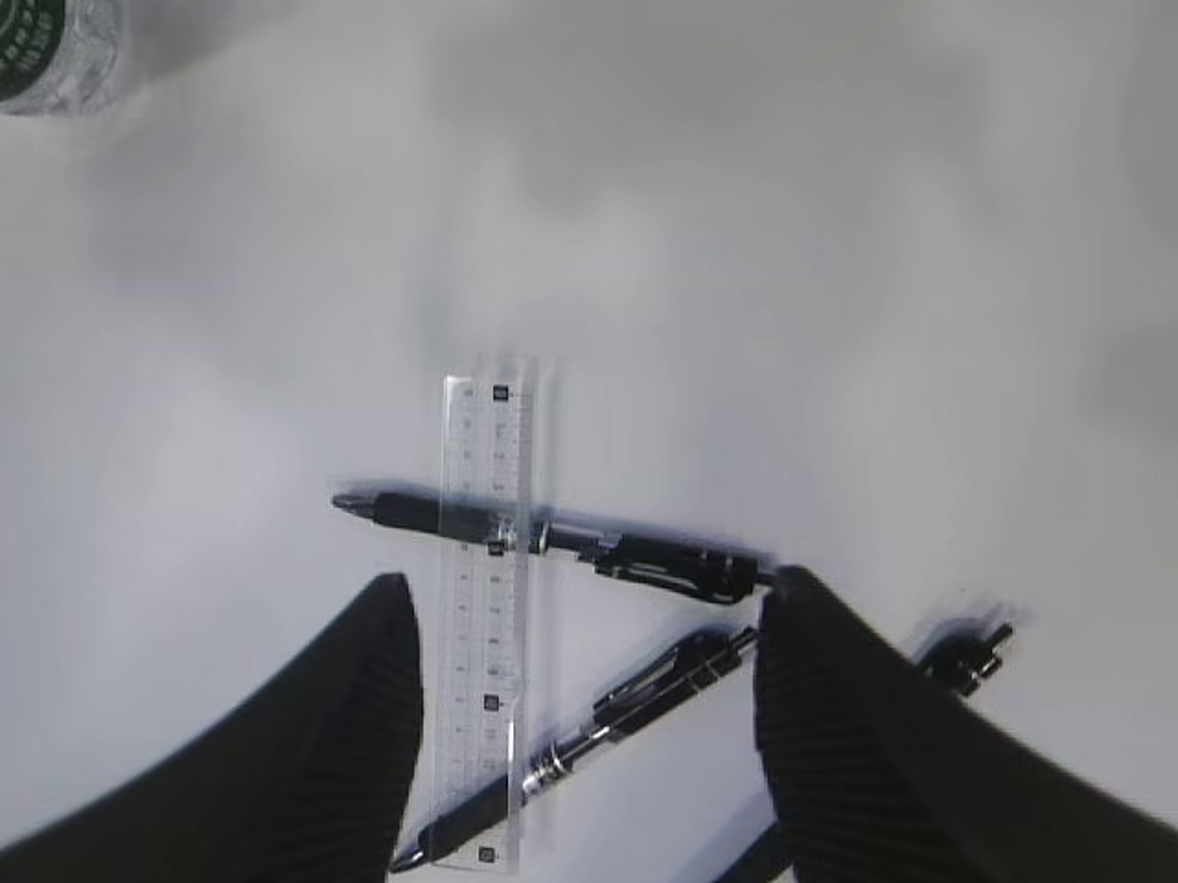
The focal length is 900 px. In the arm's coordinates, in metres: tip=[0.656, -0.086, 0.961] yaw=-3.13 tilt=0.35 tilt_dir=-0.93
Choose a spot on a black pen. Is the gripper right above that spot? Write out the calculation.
Black pen: pixel (702, 571)
Going straight down, the gripper lands at: (685, 411)
Error right in the picture ~ 0.006 m
Error up in the picture ~ -0.047 m
Picture right, in the arm's axes = (cos(yaw), sin(yaw)) = (cos(-3.13), sin(-3.13)) = (-1.000, -0.012)
Picture up, in the arm's axes = (-sin(yaw), cos(yaw)) = (0.012, -1.000)
Move = error right * picture right + error up * picture up = 0.006 * (-1.000, -0.012) + (-0.047) * (0.012, -1.000) = (-0.007, 0.047) m
Goal = tip + move = (0.656, -0.086) + (-0.007, 0.047) = (0.649, -0.039) m
Length of the move = sqrt((-0.007)**2 + 0.047**2) = 0.048 m
Lined up (within 0.02 m)? 0.048 >= 0.02, so no
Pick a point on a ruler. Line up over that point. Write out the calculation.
Ruler: pixel (481, 740)
Going straight down, the gripper lands at: (685, 411)
Error right in the picture ~ -0.066 m
Error up in the picture ~ -0.111 m
Picture right, in the arm's axes = (cos(yaw), sin(yaw)) = (cos(-3.13), sin(-3.13)) = (-1.000, -0.012)
Picture up, in the arm's axes = (-sin(yaw), cos(yaw)) = (0.012, -1.000)
Move = error right * picture right + error up * picture up = -0.066 * (-1.000, -0.012) + (-0.111) * (0.012, -1.000) = (0.065, 0.112) m
Goal = tip + move = (0.656, -0.086) + (0.065, 0.112) = (0.721, 0.026) m
Length of the move = sqrt(0.065**2 + 0.112**2) = 0.129 m
Lined up to begin with (within 0.02 m)? 0.129 >= 0.02, so no
